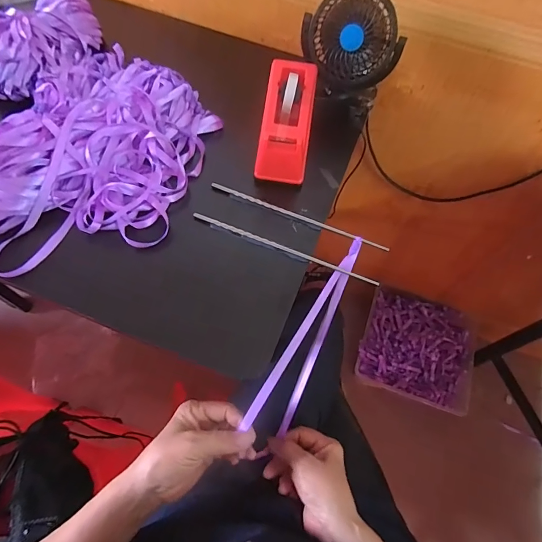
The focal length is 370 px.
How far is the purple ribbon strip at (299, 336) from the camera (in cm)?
42.0
